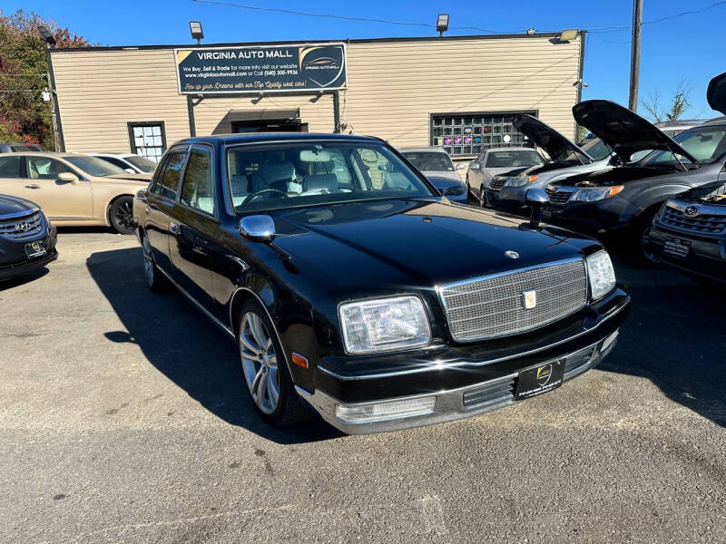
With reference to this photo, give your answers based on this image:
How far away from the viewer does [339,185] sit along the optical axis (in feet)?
12.3

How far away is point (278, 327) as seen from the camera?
2.52 metres

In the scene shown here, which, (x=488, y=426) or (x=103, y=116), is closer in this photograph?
(x=488, y=426)

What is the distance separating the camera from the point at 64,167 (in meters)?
9.67

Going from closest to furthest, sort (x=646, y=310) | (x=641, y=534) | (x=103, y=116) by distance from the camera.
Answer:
(x=641, y=534)
(x=646, y=310)
(x=103, y=116)

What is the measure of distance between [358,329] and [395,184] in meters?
1.98

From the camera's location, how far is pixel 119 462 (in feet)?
8.74

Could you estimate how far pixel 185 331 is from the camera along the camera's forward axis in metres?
4.55

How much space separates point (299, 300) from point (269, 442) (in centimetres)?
92

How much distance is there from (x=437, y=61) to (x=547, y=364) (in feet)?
52.7

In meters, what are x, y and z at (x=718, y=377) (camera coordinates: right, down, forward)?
(2.30, 0.69, 3.38)

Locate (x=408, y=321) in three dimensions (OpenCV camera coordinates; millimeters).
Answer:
(199, 214, 2256)

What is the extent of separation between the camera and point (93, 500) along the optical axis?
7.80 ft

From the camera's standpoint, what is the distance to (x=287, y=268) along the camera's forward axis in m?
2.52

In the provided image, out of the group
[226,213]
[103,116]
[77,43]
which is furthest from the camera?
[77,43]

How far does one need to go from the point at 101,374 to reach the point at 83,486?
140cm

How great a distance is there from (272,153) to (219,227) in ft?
2.41

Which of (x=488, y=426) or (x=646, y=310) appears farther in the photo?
(x=646, y=310)

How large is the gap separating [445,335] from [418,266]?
335 mm

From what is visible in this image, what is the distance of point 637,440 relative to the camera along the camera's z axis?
2.72 m

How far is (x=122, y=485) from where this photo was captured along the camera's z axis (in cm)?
248

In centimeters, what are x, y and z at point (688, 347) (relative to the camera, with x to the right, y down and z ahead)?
(243, 57, 388)
